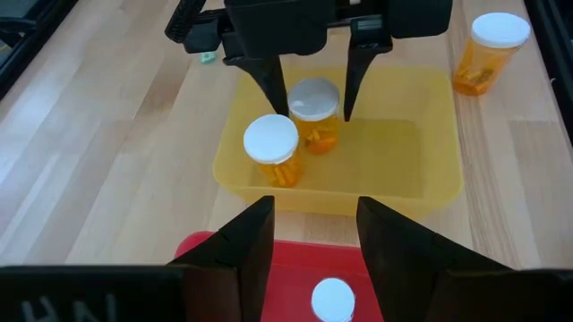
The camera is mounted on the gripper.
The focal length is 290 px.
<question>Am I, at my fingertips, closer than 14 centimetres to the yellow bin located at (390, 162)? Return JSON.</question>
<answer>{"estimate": false}</answer>
